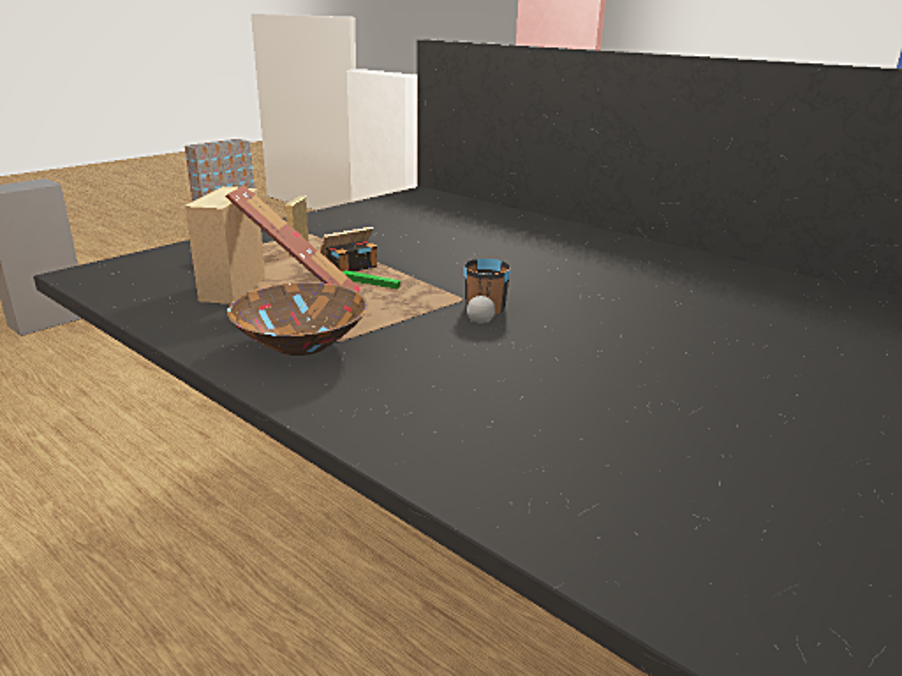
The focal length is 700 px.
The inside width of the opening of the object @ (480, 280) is 7.0 cm.
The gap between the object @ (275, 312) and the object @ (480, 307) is 15.8 cm.
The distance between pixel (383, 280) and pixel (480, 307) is 22.5 cm.
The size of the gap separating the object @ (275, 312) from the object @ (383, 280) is 15.8 cm.
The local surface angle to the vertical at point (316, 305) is 46°.
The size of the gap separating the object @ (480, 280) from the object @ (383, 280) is 12.8 cm.
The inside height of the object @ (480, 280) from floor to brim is 6.1 cm.
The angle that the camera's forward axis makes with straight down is 65°.
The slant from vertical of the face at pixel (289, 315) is 49°.
